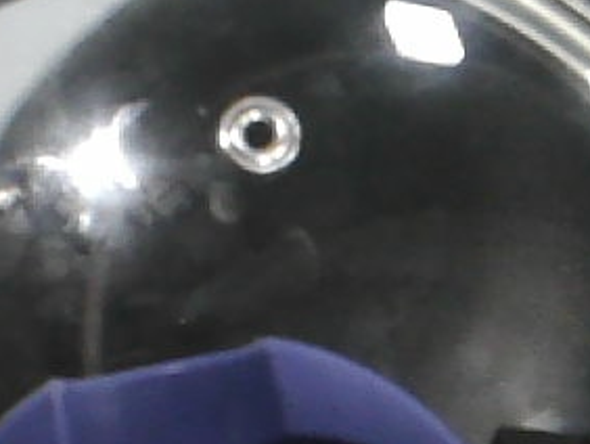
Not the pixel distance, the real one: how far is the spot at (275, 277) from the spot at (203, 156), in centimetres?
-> 2.9 cm
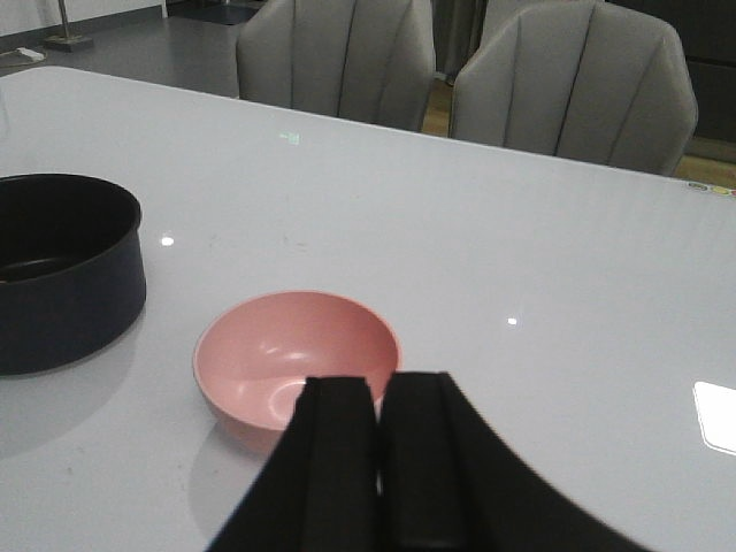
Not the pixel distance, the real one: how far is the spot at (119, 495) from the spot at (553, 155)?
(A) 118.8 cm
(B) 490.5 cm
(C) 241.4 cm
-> (A)
